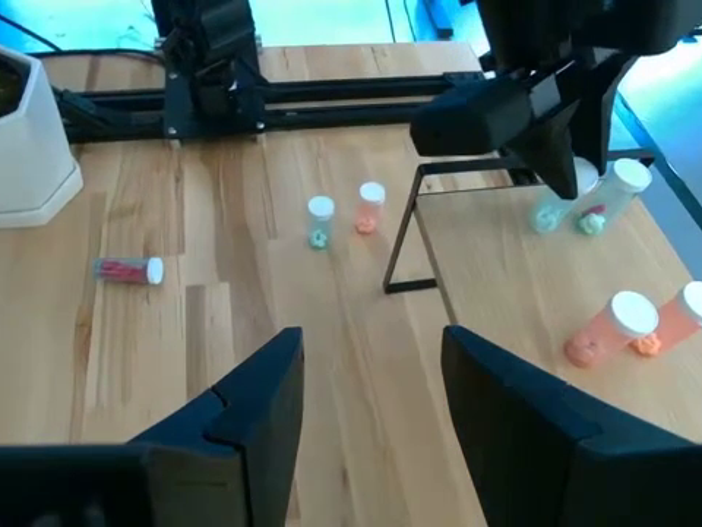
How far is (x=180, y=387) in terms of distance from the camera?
0.422m

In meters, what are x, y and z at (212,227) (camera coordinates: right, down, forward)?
(-0.154, -0.040, 0.521)

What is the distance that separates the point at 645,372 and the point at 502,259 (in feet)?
0.390

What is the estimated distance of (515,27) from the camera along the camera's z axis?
277mm

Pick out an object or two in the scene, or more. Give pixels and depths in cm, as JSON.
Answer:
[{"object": "tabletop", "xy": [152, 382], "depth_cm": 42.1}]

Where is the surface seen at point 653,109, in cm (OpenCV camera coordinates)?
(135.3, -69.2, 214.6)

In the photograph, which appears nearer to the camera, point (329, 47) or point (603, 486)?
point (603, 486)

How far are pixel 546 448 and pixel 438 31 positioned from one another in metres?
2.511

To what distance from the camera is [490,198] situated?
0.390 metres

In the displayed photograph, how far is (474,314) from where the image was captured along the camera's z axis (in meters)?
0.329

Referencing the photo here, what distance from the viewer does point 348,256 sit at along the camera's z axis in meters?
0.519

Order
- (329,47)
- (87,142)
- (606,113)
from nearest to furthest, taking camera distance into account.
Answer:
(606,113) < (87,142) < (329,47)

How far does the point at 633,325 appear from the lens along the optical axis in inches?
10.51

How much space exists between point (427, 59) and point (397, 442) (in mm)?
571

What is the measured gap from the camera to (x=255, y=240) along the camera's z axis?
518 millimetres

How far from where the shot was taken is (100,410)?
402 millimetres

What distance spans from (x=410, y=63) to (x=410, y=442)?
55.1 centimetres

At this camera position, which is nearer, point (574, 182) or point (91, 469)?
point (91, 469)
